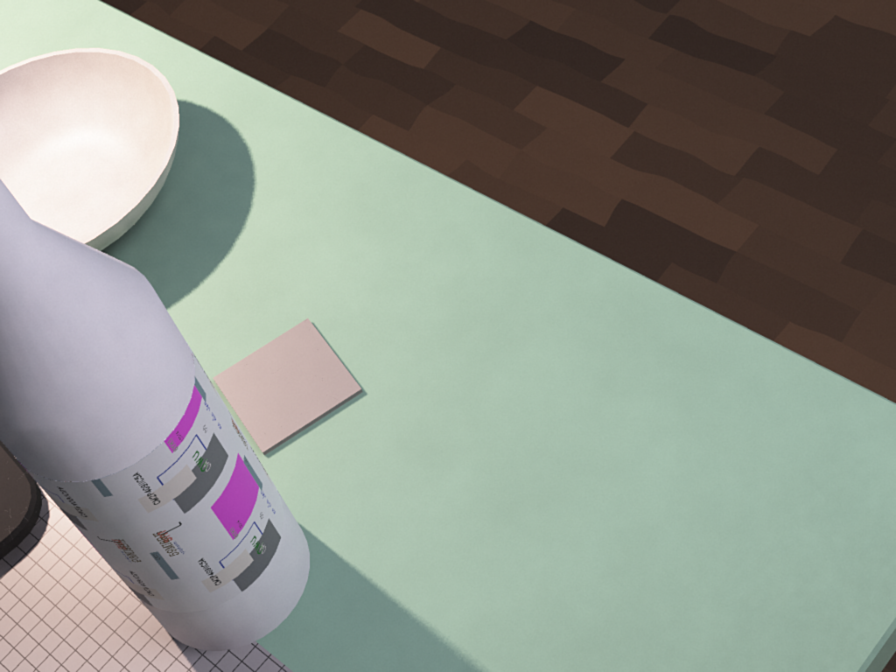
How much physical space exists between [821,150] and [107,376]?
1.261 meters

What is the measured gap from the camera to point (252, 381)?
0.722m

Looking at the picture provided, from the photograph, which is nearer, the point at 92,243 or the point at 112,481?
the point at 112,481

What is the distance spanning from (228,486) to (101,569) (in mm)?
142

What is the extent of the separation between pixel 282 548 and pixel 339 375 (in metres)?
0.117

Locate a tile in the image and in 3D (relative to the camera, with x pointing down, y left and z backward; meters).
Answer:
(287, 386), at (0.025, 0.080, -0.715)

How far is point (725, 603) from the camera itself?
602 millimetres

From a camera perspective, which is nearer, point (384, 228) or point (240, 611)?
point (240, 611)

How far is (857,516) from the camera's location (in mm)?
612

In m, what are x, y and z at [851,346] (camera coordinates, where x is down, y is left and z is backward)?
(0.010, -0.408, -1.454)

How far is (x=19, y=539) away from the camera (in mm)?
693

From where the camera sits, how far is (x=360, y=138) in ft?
2.660

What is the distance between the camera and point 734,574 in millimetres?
608

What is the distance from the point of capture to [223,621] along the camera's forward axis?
618mm

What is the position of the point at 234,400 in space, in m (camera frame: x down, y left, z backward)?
(0.032, 0.106, -0.717)

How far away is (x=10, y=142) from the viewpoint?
853 millimetres

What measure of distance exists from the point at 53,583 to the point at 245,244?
21.0cm

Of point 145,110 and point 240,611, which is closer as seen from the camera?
point 240,611
